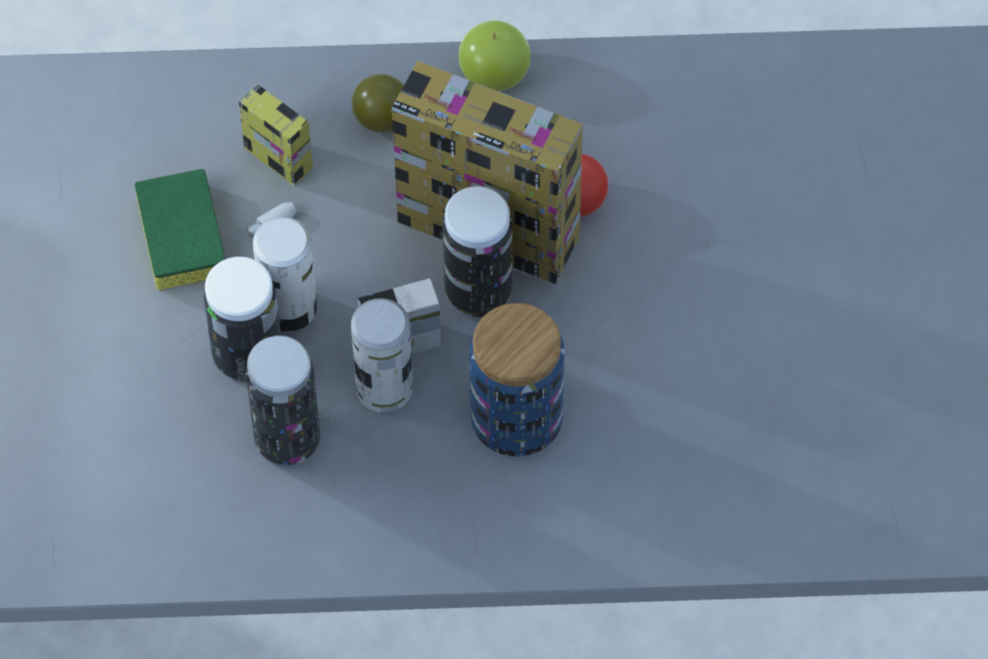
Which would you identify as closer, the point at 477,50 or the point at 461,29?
the point at 477,50

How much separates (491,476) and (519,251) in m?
0.222

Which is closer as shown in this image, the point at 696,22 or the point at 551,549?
the point at 551,549

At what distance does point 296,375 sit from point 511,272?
0.890 ft

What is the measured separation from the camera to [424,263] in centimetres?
373.3

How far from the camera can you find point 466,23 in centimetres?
475.0

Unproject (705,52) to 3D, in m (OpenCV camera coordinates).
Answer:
(0.207, -0.271, 3.843)

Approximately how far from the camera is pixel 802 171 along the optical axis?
148.77 inches

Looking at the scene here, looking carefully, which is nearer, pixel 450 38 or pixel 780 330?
pixel 780 330

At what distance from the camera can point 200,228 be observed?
3718 millimetres

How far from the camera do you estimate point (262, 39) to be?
4741mm

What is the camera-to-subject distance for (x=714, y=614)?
4.382m

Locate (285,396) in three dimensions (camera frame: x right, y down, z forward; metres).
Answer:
(-0.187, 0.060, 3.510)

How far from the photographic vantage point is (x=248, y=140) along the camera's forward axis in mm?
3770

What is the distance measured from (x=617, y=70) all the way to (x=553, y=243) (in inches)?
10.14

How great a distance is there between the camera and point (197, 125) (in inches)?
149.85

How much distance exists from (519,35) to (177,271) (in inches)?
16.00
